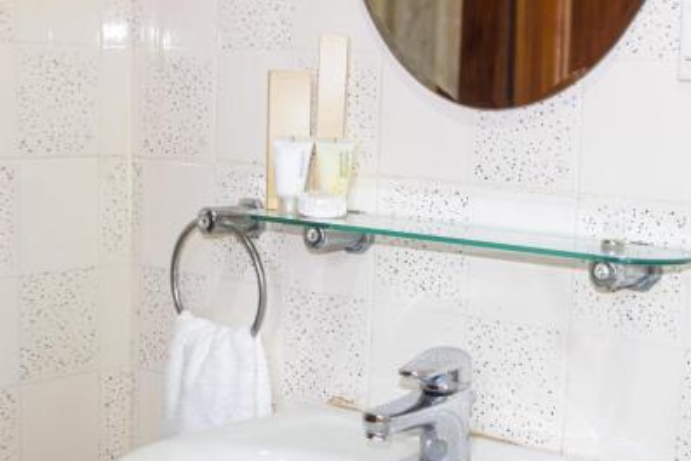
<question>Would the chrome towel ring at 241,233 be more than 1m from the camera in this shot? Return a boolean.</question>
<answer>true</answer>
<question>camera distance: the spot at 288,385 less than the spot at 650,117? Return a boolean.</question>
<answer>false</answer>
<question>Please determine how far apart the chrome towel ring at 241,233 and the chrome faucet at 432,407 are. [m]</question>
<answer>0.36m</answer>
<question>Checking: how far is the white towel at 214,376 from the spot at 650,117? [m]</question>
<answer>0.59m</answer>
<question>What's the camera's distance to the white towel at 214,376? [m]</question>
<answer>2.09m</answer>
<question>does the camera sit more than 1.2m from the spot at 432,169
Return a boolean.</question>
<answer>true</answer>
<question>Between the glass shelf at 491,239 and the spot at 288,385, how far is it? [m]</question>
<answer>0.38m</answer>
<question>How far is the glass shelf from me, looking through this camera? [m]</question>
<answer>1.87m</answer>
